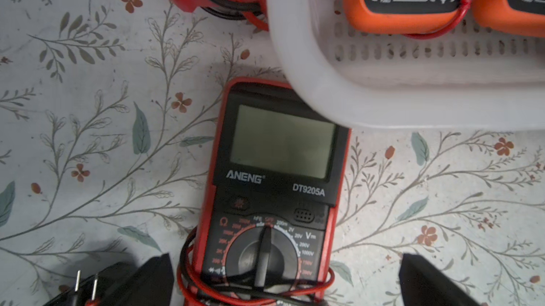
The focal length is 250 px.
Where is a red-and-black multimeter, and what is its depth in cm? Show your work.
Position in the image: (262, 245)
Edge pixels: (202, 210), (333, 231)
Size in the image = sqrt((333 - 202)^2 + (231 - 210)^2) = 133 px
Real size ≈ 8.2 cm
Distance = focal length * real size / size in the image = 250 * 8.2 / 133 = 15.4 cm
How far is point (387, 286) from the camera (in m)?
0.19
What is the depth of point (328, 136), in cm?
15.5
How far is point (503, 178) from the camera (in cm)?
18.9
